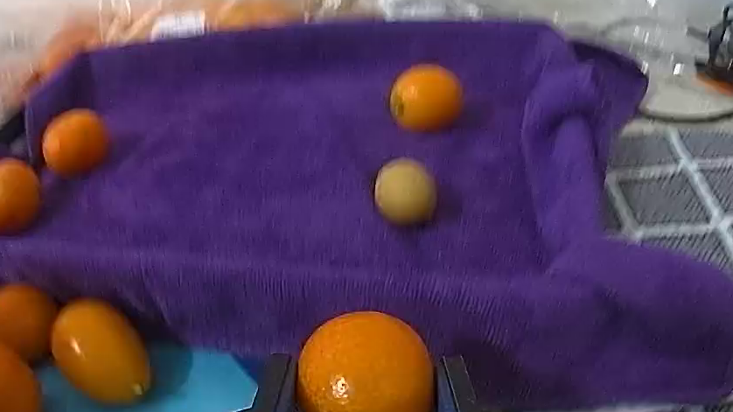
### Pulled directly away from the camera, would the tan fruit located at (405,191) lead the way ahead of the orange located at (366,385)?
Yes

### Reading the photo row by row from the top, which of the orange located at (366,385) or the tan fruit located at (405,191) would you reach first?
The tan fruit

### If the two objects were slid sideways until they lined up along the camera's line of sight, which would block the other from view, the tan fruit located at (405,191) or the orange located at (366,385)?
The orange

